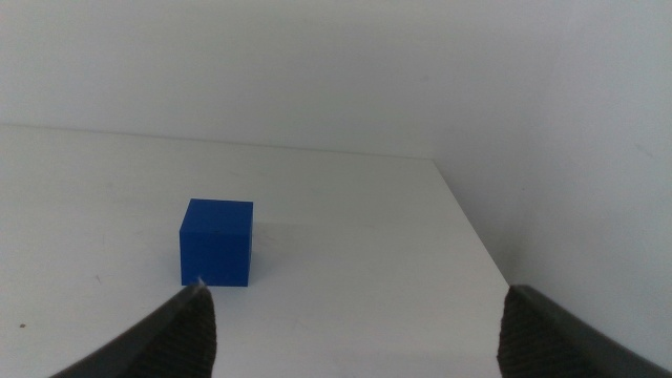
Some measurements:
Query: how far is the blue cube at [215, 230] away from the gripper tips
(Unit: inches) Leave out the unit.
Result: 10.3
